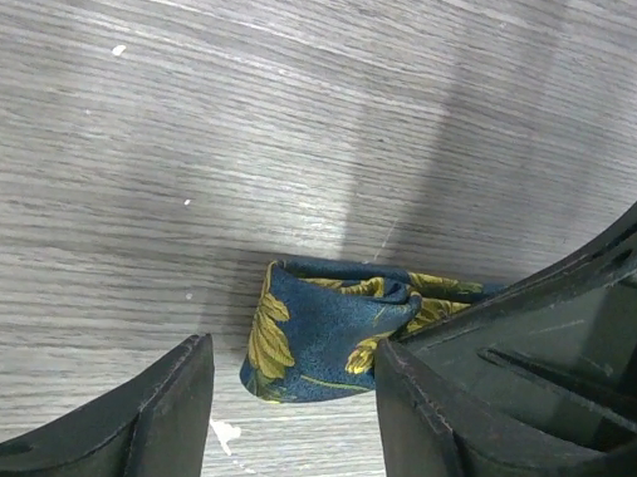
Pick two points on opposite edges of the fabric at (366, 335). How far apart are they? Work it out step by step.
Actual size ~ 4.4 cm
Edge pixels: (360, 392), (375, 266)
Size in the image = sqrt((375 - 360)**2 + (392 - 266)**2) = 127 px
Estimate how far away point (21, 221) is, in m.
0.149
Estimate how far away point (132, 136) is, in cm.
15.4
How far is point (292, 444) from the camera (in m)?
0.206
